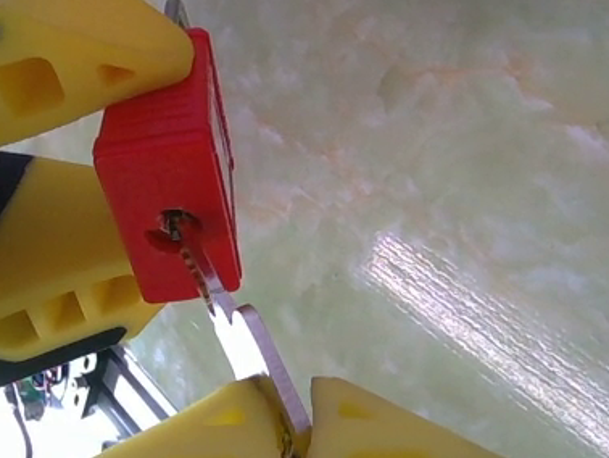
if the gripper shifts left, is it moving away from the padlock at column 169, row 168?
A: Yes
B: No
B: No
Locate the padlock at column 169, row 168 first; is the key at column 263, row 353 on its left or right side in the image?
A: left
B: right
B: right
The key at column 263, row 353 doesn't move. Which direction in the frame, up or down, does the padlock at column 169, row 168 have to travel to reach it?
A: down
B: up
A: down
